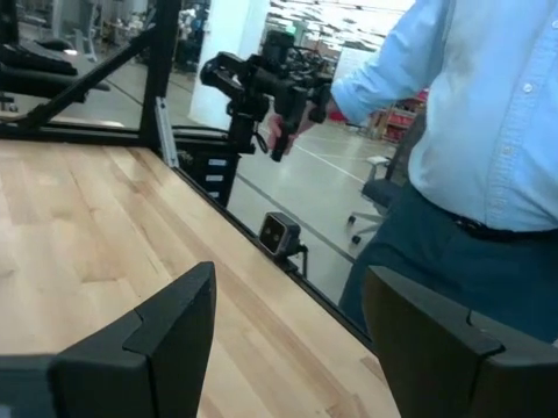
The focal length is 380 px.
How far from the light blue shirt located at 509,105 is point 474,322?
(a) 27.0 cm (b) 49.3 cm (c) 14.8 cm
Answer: b
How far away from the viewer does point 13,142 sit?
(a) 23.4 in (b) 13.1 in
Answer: a
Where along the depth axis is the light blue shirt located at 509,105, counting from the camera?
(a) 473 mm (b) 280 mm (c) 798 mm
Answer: a
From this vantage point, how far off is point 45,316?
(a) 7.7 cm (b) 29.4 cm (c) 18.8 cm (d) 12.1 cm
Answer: b
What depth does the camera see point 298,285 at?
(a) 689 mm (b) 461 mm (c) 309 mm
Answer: b
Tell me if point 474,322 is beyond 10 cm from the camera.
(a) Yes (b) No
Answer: b
